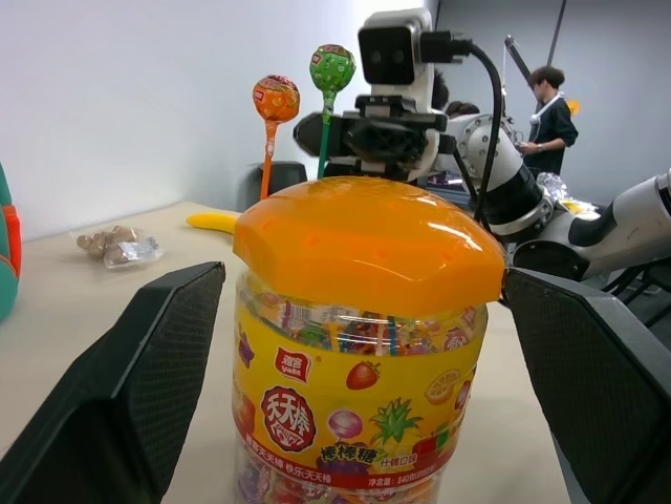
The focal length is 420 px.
| lens-to-pixel (388, 460) distance | 17.5 centimetres |
| pixel (308, 255) range from camera | 15.5 centimetres |
| spatial distance pixel (308, 255) to pixel (407, 135) | 14.4 centimetres |
| measured distance pixel (388, 460) to pixel (492, 224) | 29.3 centimetres |
